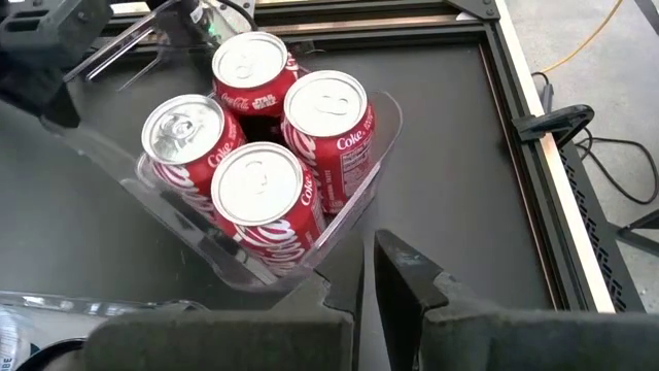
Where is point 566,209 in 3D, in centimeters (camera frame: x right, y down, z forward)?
(22.7, 2.3, 32.7)

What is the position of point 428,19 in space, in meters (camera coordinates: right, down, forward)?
(0.123, -0.224, 0.444)

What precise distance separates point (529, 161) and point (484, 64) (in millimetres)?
149

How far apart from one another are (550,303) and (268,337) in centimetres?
34.6

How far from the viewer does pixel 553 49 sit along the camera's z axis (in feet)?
4.572

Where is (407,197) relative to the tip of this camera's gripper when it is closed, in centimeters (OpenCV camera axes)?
(6.3, -0.7, 23.8)

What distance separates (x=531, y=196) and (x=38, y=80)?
0.439 metres

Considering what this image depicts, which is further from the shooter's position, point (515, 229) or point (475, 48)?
point (475, 48)

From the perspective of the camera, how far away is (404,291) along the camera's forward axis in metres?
0.071

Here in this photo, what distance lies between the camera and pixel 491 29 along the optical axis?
42.0cm

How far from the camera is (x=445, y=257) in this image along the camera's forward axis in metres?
0.321

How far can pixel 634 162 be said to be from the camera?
1168 millimetres

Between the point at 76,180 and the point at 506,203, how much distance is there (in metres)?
0.487

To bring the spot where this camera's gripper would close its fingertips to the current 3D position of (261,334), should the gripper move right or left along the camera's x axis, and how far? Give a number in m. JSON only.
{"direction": "left", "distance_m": 0.018}

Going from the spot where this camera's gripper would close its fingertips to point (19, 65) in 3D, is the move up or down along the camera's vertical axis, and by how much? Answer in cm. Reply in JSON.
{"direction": "up", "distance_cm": 10.3}

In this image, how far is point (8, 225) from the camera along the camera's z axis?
367 mm

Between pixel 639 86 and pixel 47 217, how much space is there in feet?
6.007

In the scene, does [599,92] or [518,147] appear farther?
[599,92]

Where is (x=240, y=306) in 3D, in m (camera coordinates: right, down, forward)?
(-0.096, 0.120, 0.333)

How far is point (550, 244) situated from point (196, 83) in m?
0.430

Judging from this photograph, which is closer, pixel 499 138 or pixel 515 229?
pixel 515 229

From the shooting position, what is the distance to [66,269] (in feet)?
1.139

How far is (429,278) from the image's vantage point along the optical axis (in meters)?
0.071

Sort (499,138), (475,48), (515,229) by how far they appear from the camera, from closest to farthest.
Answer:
1. (515,229)
2. (499,138)
3. (475,48)

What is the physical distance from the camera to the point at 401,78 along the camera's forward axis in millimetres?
417

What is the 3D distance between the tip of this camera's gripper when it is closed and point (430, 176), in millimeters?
266

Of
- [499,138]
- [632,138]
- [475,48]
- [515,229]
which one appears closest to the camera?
[515,229]
